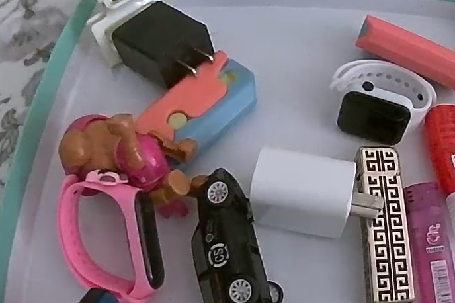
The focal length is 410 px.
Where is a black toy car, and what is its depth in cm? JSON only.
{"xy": [231, 248], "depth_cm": 16.8}
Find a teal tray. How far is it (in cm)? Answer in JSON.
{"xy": [27, 129], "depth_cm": 19.9}
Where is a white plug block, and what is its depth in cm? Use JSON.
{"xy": [301, 196], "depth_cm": 16.9}
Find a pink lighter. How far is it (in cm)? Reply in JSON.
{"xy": [437, 269], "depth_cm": 18.5}
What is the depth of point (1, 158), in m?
0.224
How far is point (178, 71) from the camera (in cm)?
22.3
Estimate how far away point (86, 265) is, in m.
0.180
